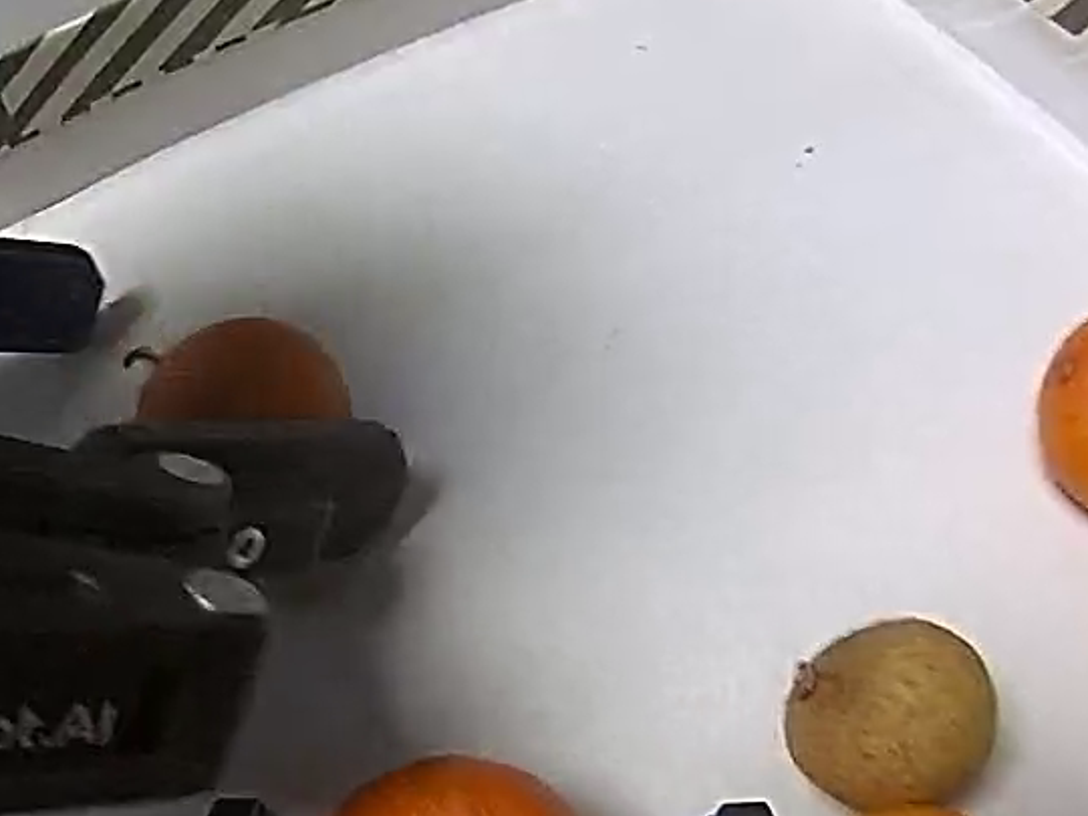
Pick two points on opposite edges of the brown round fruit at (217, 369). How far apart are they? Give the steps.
Physical size ≈ 2.7 cm
Endpoints: (149, 371), (336, 367)
Apparent size = √((336 - 149)² + (371 - 367)²) = 187 px
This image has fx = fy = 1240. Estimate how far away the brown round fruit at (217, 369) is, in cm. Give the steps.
Depth = focal length × physical size / apparent size = 1240 × 2.7 / 187 = 17.9 cm
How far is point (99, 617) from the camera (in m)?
0.093
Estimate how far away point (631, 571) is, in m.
0.171
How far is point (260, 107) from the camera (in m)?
0.239
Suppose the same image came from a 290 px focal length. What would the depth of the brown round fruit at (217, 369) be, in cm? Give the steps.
Depth = focal length × physical size / apparent size = 290 × 2.7 / 187 = 4.2 cm
